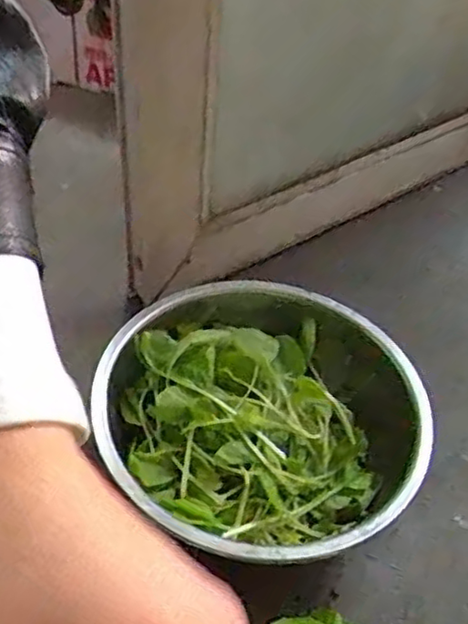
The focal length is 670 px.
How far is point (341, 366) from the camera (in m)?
0.504
